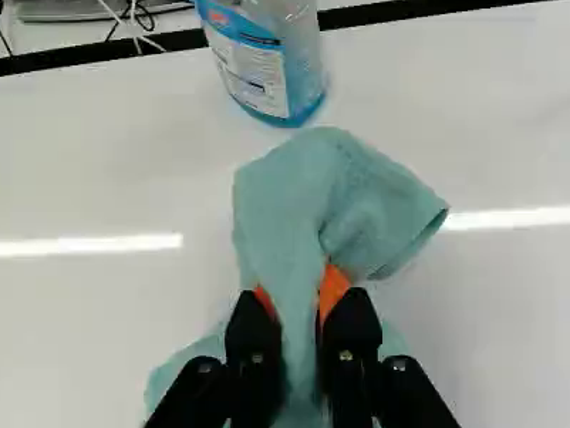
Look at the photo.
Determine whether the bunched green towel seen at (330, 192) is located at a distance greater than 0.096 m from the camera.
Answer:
yes
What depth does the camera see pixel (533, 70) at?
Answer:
Somewhere near 32.5 cm.
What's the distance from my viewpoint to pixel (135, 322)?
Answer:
Pixel (135, 322) sits about 28.0 cm away.
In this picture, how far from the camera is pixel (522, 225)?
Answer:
26.6 cm or so.
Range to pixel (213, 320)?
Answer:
Roughly 27.1 cm.
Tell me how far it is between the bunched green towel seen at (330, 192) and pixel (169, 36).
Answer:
It's about 37.5 cm.
